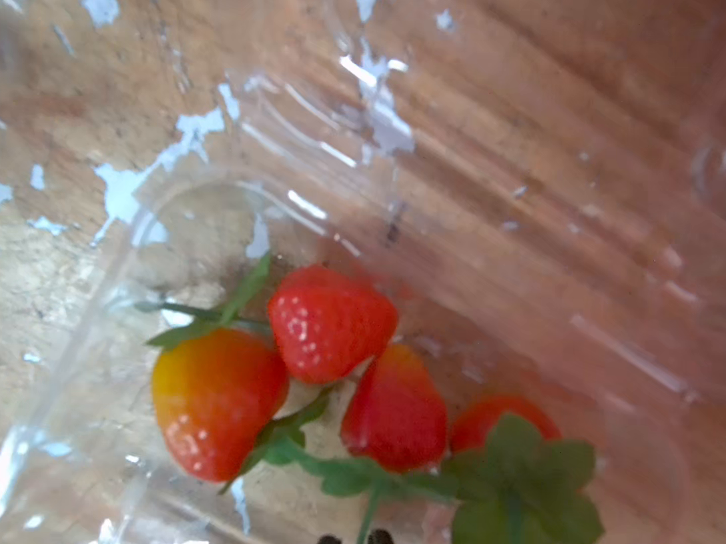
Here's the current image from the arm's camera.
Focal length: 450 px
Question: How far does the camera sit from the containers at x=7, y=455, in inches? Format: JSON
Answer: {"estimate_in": 4.1}

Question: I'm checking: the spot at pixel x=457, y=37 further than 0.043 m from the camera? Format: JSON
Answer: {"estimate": true}

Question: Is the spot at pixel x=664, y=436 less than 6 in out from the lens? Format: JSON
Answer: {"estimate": true}

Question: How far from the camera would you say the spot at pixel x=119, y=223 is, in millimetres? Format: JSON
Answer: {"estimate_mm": 94}

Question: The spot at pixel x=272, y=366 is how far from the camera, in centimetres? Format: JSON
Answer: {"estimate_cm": 8.5}

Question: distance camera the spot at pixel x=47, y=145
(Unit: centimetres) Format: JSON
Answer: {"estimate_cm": 9.2}

